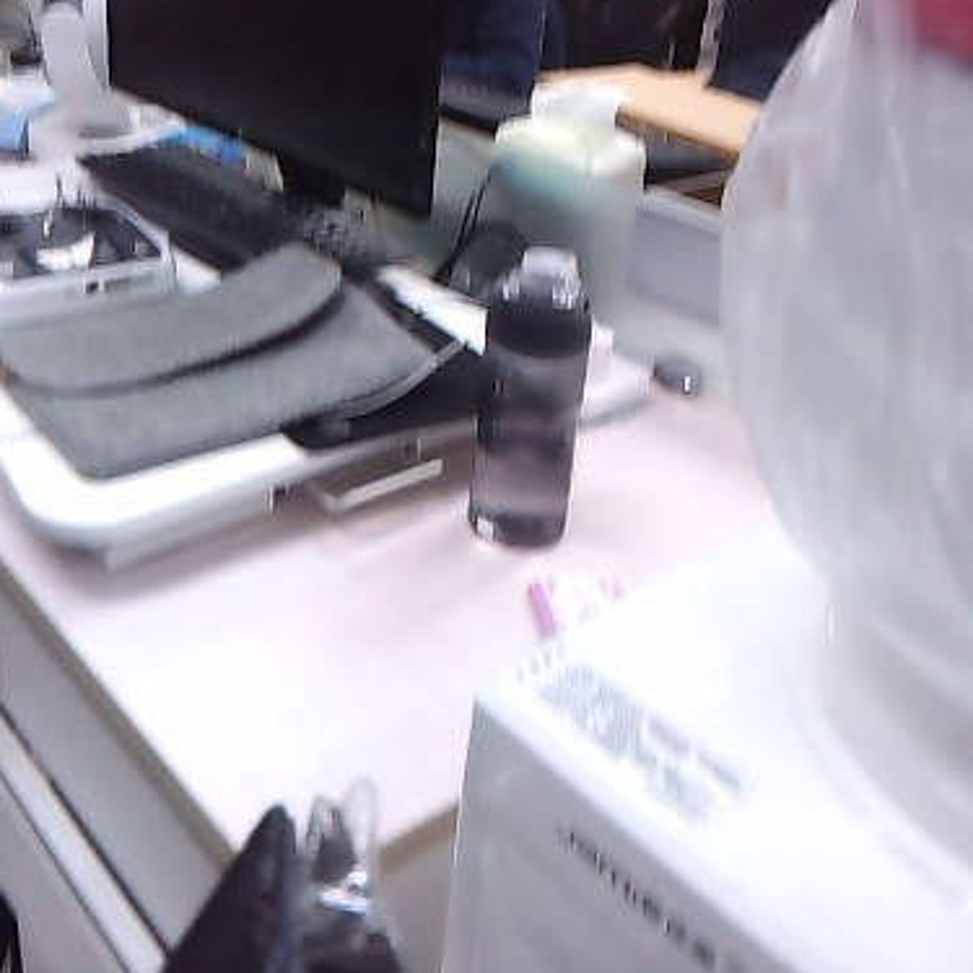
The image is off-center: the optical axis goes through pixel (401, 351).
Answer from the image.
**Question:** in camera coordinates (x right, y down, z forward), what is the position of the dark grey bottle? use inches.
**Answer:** 3.4, 1.3, 30.5

